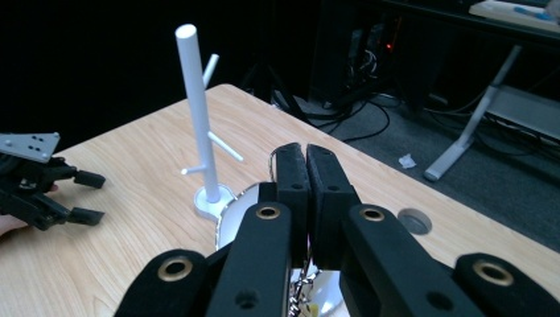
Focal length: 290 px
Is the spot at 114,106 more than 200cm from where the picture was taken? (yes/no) no
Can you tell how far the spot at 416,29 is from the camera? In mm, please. 1578mm
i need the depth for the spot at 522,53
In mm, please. 1262mm
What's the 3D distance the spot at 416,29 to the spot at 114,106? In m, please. 1.552m
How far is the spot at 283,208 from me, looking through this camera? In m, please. 0.075m
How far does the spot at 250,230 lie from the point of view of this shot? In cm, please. 6.6cm
